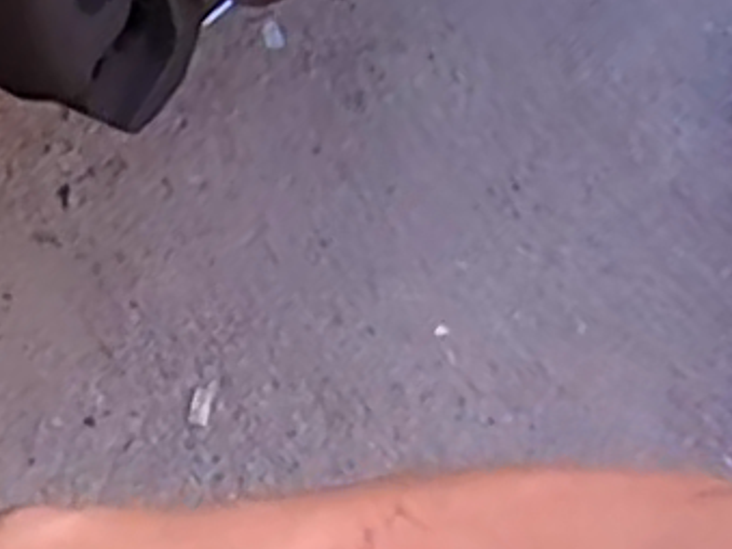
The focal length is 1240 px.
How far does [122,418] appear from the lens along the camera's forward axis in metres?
0.771

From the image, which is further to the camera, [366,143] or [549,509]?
[366,143]

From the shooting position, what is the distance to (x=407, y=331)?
819mm

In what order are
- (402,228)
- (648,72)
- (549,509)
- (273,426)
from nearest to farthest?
(549,509)
(273,426)
(402,228)
(648,72)

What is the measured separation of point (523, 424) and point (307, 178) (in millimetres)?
235

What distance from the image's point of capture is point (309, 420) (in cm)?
77.7

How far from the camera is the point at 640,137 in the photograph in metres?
0.931

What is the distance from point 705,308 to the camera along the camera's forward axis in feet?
2.793

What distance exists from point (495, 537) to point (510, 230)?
22.07 inches

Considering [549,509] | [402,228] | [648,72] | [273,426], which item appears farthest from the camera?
[648,72]

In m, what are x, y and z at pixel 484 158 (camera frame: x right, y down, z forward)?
(0.084, -0.081, 0.907)

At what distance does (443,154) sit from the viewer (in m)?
0.907

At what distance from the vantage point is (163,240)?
849mm

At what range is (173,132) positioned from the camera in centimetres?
90.0

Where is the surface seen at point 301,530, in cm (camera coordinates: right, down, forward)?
(-1.7, 6.6, 31.3)

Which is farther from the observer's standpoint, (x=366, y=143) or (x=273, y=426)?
(x=366, y=143)

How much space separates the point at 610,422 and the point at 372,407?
0.154 metres

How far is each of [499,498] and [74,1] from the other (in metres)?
0.226

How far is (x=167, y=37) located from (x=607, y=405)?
1.396 feet

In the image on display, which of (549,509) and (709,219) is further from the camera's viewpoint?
(709,219)

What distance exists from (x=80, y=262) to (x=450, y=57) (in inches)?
12.63

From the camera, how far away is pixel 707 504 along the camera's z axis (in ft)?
1.081

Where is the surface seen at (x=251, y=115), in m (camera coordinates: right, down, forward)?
(-0.084, -0.114, 0.914)
